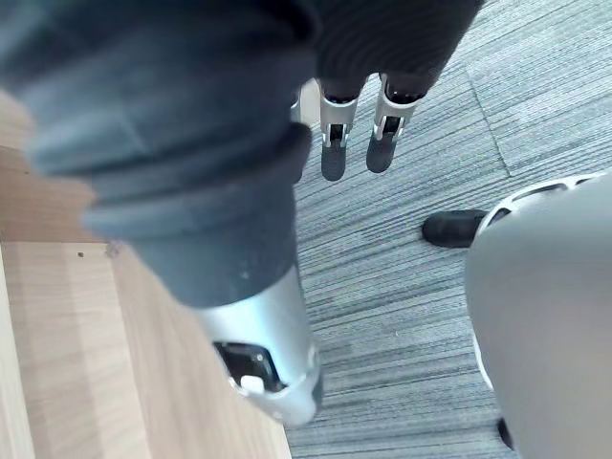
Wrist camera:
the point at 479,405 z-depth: 20.4 in
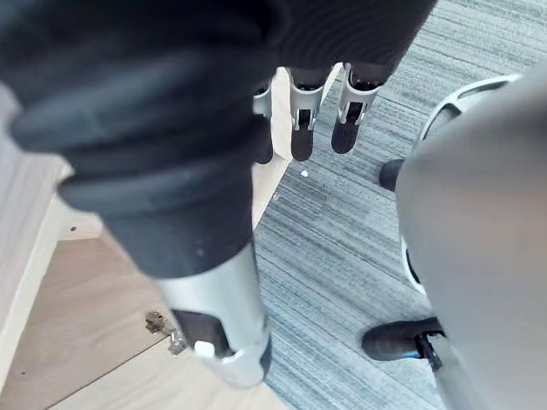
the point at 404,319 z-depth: 20.9 in
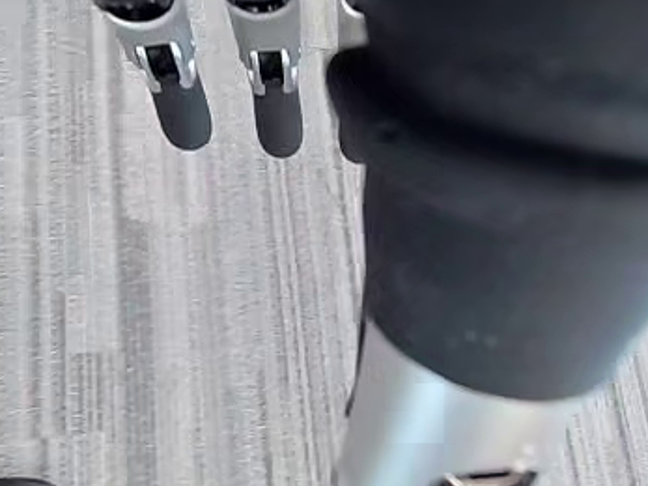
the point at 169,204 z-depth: 24.4 in
